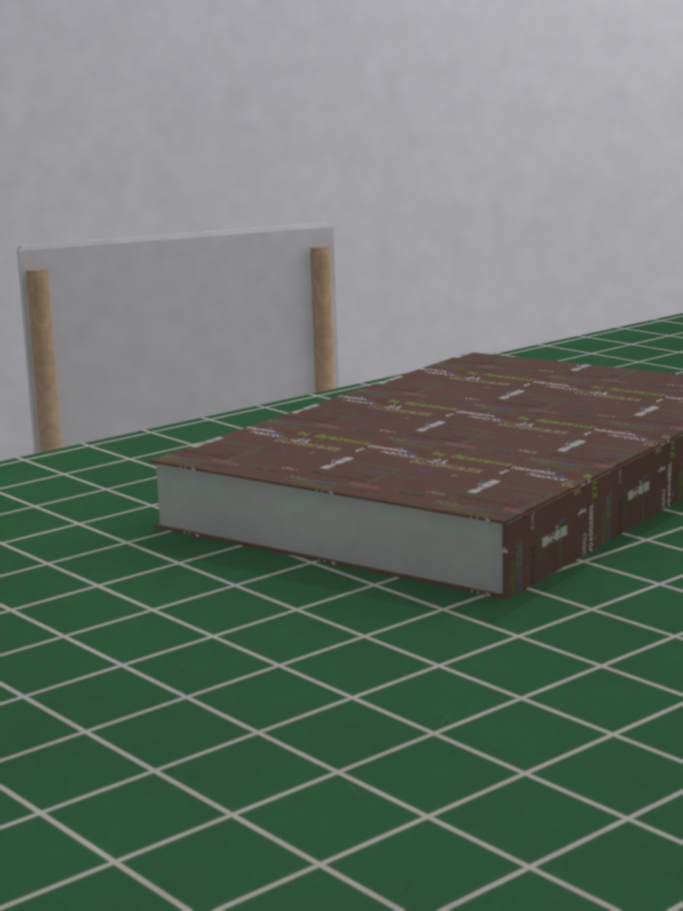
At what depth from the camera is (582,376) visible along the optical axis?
808mm

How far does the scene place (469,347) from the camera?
3.088 metres

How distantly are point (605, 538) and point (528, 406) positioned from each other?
118 millimetres

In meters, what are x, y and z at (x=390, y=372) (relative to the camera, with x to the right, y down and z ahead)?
(0.090, -0.152, 3.048)

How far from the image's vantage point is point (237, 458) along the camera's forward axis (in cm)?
68.2

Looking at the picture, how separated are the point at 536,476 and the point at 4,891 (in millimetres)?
299

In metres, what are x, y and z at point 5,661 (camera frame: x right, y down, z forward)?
(-0.111, 0.068, 0.552)

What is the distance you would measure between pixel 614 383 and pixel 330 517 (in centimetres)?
21.3

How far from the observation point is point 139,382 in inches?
86.57

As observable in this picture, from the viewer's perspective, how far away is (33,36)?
2.703 metres

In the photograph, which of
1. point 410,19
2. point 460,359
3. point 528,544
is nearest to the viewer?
point 528,544

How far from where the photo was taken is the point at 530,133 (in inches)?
119.20

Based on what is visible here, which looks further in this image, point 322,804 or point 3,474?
point 3,474

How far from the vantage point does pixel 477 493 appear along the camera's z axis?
62.2 cm

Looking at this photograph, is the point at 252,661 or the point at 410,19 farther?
the point at 410,19

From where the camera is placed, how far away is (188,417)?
223.2 centimetres

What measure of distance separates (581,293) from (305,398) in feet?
7.516
